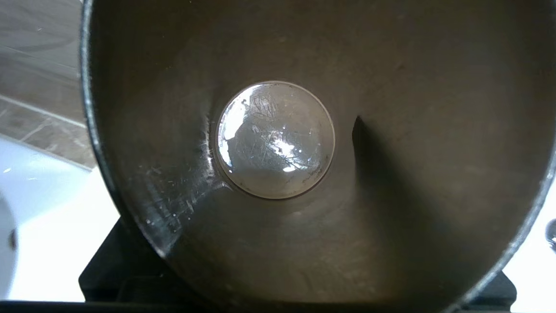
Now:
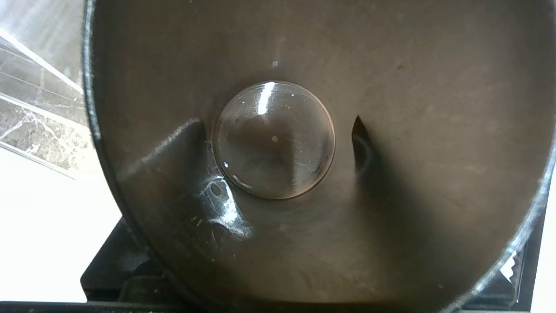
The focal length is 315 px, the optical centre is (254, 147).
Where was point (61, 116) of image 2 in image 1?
[77, 119]
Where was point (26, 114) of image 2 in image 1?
[46, 119]
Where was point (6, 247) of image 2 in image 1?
[29, 230]
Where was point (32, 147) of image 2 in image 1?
[51, 146]
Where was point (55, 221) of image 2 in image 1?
[73, 206]
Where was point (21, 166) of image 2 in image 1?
[43, 160]
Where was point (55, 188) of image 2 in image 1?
[73, 177]
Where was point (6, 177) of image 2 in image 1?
[29, 170]
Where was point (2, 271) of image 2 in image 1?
[25, 251]
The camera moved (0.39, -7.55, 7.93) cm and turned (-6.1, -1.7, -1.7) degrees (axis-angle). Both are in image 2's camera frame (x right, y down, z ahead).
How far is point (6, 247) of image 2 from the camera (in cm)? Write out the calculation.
Same point in image 1: (29, 230)
Lens distortion: small
Corrected for the turn = (29, 230) rotated by (6.1, 1.7, 1.7) degrees = (45, 187)
Disparity in y = 187 − 247 = -60 px
Pixels from centre = 187 − 147 = 40 px
Depth = (focal length × move down − pixels from centre × move ahead) / disparity = (315 × (-7.55) − 40 × 7.93) / (-60) = (-2378.25 − 317.2) / (-60) = -2695.45 / (-60) = 44.9 cm
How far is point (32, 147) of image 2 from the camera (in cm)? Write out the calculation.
Same point in image 1: (51, 146)
Lens distortion: small
Corrected for the turn = (51, 146) rotated by (6.1, 1.7, 1.7) degrees = (63, 107)
Disparity in y = 107 − 147 = -40 px
Pixels from centre = 107 − 147 = -40 px
Depth = (focal length × move down − pixels from centre × move ahead) / disparity = (315 × (-7.55) − (-40) × 7.93) / (-40) = (-2378.25 − (-317.2)) / (-40) = -2061.05 / (-40) = 51.5 cm
